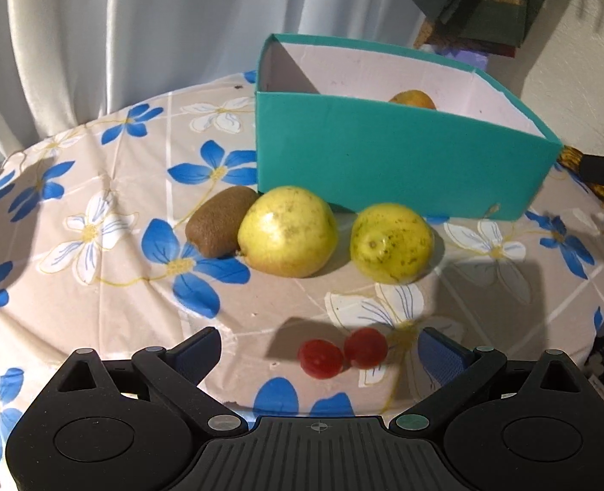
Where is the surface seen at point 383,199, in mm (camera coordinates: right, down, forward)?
(71, -41, 272)

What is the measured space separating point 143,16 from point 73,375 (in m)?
0.469

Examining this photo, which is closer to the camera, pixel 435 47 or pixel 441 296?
pixel 441 296

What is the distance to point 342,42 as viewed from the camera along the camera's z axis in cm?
33.9

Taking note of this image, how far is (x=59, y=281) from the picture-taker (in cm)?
21.5

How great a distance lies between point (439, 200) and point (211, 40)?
1.426 feet

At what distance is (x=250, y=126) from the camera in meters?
0.375

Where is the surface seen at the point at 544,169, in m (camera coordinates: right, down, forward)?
(0.237, -0.077, 0.242)

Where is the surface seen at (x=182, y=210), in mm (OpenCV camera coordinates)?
(-108, -32, 275)

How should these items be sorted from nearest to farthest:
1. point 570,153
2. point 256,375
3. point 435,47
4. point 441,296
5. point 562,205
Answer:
point 256,375 < point 441,296 < point 562,205 < point 570,153 < point 435,47

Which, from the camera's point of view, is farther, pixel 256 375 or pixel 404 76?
pixel 404 76

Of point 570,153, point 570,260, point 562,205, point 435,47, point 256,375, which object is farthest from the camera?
point 435,47

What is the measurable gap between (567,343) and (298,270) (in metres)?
0.251

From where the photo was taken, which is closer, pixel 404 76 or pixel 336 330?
pixel 336 330

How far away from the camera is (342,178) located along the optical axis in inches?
9.94

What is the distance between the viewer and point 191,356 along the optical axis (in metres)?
0.108

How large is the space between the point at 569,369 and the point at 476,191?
0.769ft

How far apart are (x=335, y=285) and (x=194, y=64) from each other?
0.439 metres

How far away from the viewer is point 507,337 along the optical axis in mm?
210

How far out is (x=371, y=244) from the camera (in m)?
0.201

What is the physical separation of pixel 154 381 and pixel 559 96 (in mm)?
786

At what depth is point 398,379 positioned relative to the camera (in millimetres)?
189

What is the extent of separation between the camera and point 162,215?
0.269 meters
